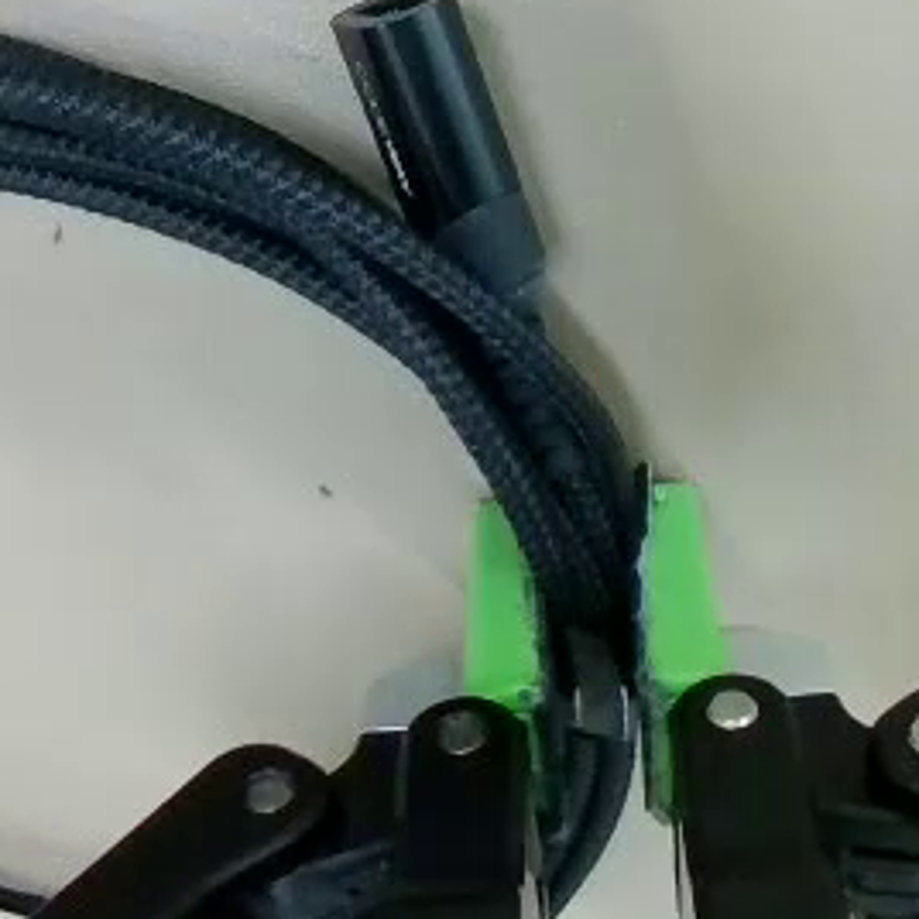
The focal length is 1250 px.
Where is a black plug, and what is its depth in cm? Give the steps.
Pixel: (402, 42)
Edges: (390, 172), (503, 132)
Span in the image = sqrt((503 - 390)^2 + (172 - 132)^2) = 120 px
Physical span: about 1.2 cm
Distance from the camera = focal length * physical span / span in the image = 1250 * 1.2 / 120 = 12.5 cm
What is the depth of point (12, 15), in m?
0.131
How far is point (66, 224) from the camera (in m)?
0.141
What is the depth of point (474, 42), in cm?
12.9
